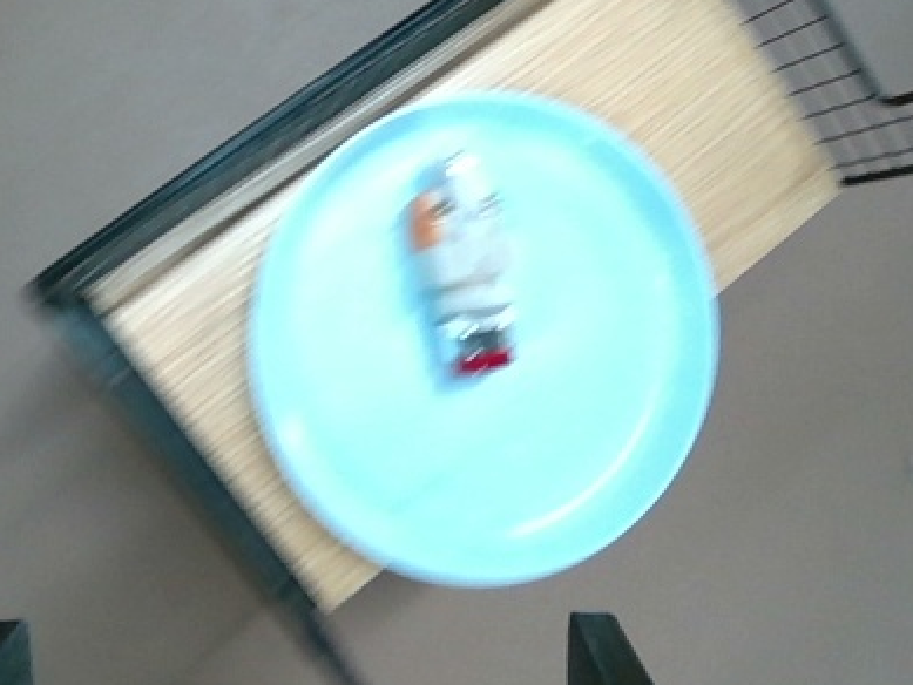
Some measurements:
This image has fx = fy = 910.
- Left of the end effector or right of it, where's the plate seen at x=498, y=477? Answer in a sentence.
- I'm going with right.
- How much further along its pointing direction must the tool tip go to reach the level of the plate, in millimeters? Tell me briefly.
- Close to 190 mm.
